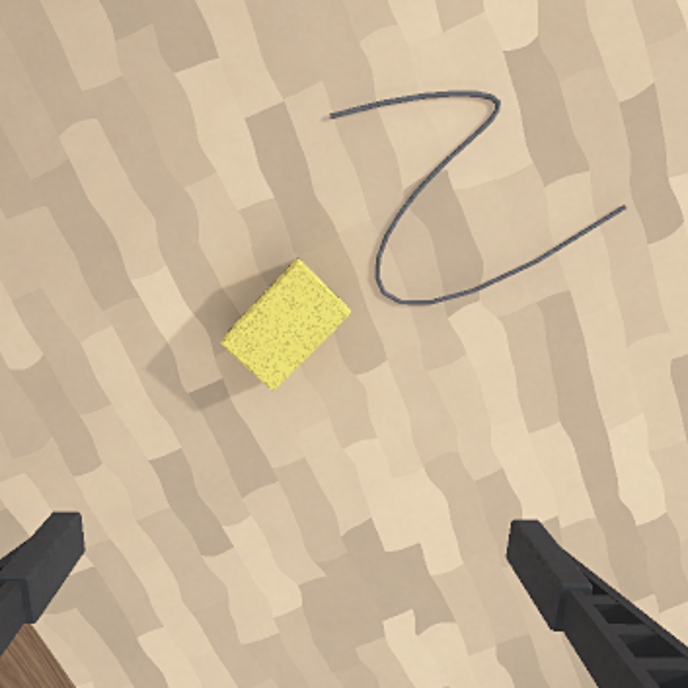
### Say which of the sponge and the spot at pixel 519,12 is closer to the gripper's fingertips.
sponge

### quick check: the spot at pixel 16,176 left or right of the tool tip
left

### How far laterally do the gripper fingers have to travel to be aligned with the spot at pixel 344,416, in m?
0.038 to the right

### Where does the spot at pixel 16,176 lie vertically with respect to the gripper's line of approach, according to the wrist camera, in m?
0.105 up

### Along the approach axis only, how far from the fingertips to the spot at pixel 16,176, in m? Number only.
0.319

